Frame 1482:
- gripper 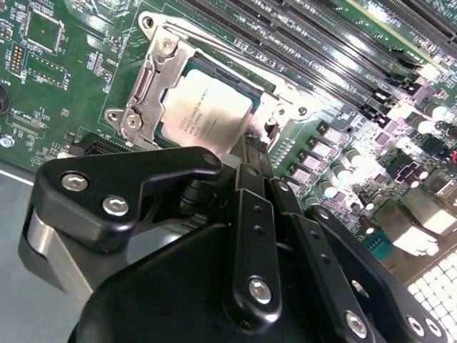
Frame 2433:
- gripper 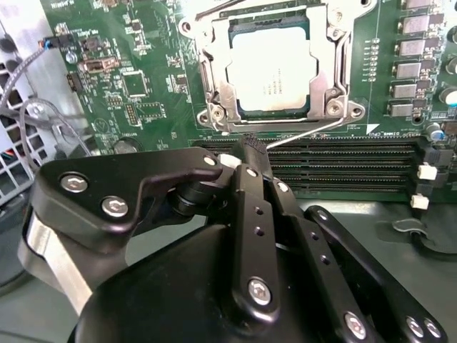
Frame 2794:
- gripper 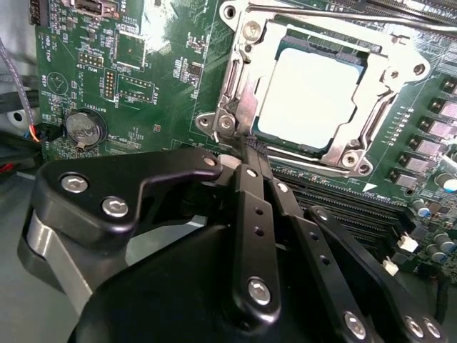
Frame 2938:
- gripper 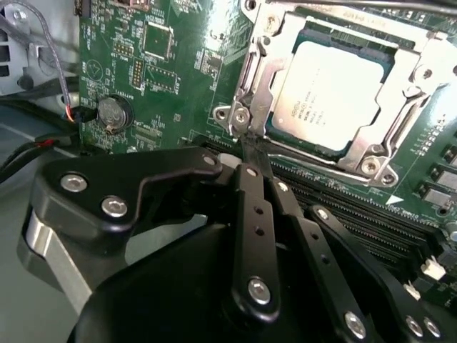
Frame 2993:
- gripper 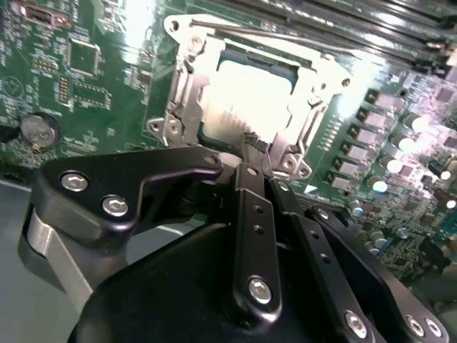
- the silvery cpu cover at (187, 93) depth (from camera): 0.152 metres.
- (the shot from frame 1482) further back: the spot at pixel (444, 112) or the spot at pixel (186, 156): The spot at pixel (444, 112).
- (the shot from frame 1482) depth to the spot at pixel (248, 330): 0.062 metres.
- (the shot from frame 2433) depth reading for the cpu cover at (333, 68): 0.149 metres.
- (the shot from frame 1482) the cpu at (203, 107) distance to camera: 0.153 metres.
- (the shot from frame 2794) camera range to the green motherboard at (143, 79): 0.150 metres.
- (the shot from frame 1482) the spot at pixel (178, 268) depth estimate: 0.069 metres.
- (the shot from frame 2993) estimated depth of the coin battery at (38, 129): 0.165 metres.
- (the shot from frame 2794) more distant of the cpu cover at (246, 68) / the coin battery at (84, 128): The coin battery.
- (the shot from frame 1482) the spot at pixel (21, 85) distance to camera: 0.155 metres.
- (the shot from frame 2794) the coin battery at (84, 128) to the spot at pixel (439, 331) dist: 0.177 metres.
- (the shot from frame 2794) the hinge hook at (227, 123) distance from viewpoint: 0.151 metres.
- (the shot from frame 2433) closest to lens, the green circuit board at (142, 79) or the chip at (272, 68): The chip.
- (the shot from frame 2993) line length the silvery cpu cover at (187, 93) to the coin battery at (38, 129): 0.093 metres.
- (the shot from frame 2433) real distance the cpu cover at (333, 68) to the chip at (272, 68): 0.032 metres.
